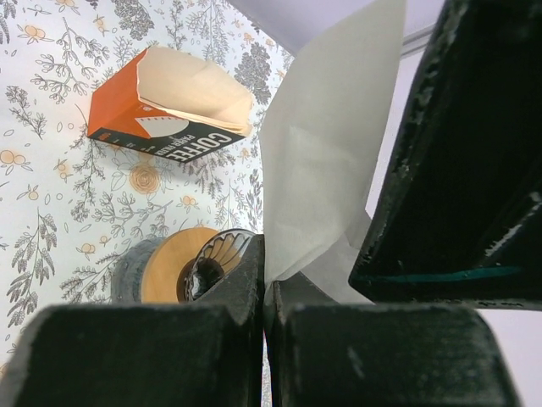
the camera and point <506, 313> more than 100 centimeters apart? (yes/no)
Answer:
no
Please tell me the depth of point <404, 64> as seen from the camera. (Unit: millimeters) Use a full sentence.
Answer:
Point <404, 64> lies at roughly 727 millimeters from the camera.
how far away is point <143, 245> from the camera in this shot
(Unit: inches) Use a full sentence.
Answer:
Seen from the camera, point <143, 245> lies at a depth of 16 inches.
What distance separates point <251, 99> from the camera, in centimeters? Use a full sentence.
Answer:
Point <251, 99> is at a depth of 39 centimeters.
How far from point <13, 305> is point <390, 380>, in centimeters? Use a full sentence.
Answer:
Point <390, 380> and point <13, 305> sit about 38 centimeters from each other.
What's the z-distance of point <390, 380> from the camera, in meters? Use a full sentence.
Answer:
Measured from the camera, point <390, 380> is 0.03 meters away.
